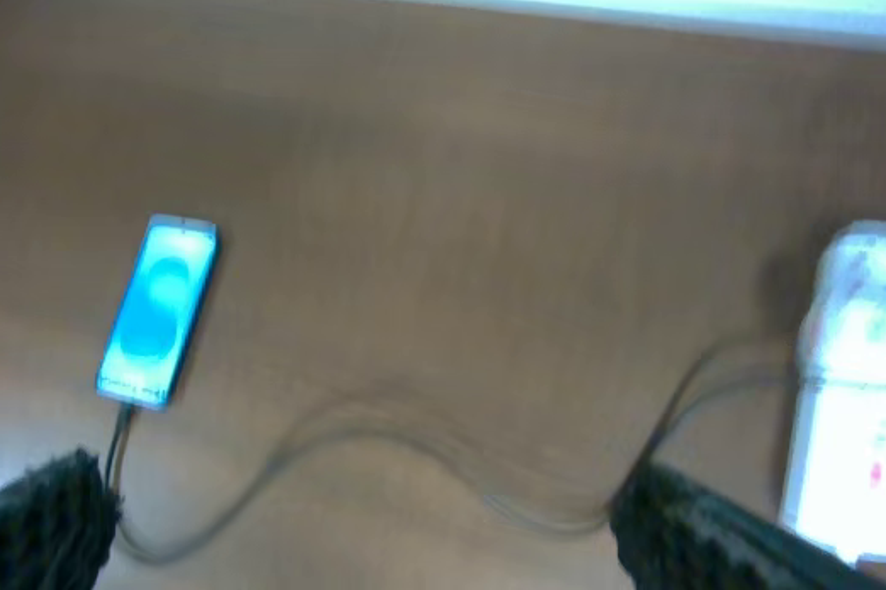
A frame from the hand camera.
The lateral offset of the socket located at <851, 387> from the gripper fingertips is 31.0 centimeters right.
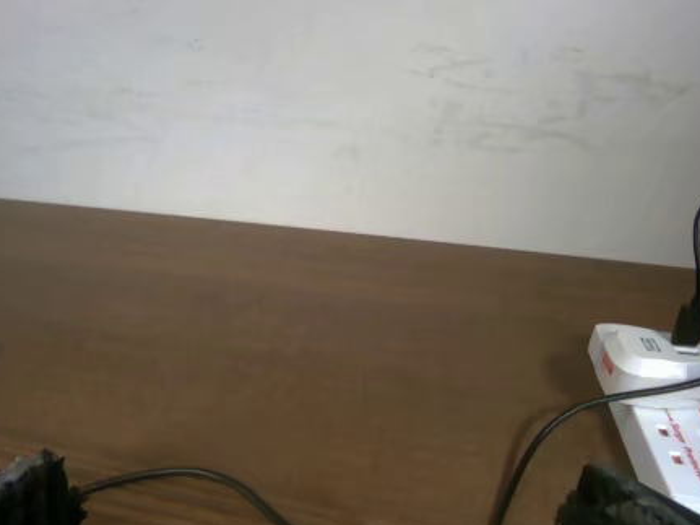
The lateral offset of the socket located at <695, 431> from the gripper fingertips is 22.5 centimeters right.
